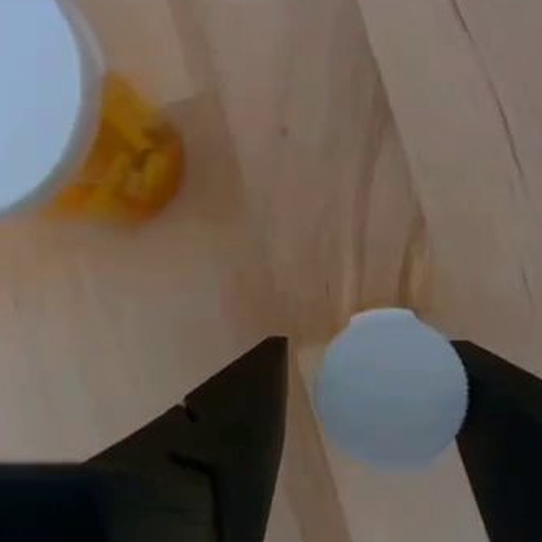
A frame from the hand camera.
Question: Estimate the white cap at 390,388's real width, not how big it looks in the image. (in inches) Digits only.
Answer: 1.0

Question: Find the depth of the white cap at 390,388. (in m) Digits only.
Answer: 0.087

